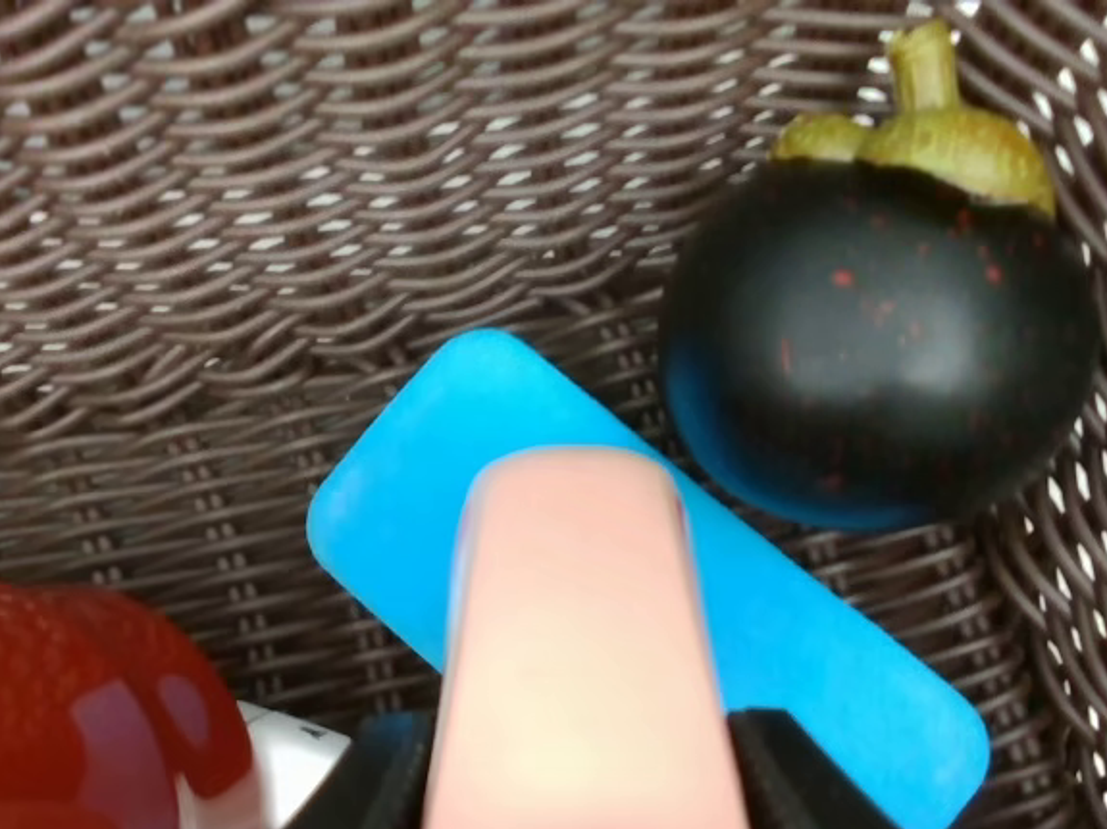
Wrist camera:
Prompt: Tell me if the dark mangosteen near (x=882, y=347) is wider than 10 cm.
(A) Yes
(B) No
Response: B

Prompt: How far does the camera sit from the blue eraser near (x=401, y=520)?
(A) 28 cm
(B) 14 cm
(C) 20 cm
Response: C

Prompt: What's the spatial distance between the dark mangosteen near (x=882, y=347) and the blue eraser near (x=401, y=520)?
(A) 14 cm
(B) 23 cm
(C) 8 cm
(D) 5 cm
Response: C

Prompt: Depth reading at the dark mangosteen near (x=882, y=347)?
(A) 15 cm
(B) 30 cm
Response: A

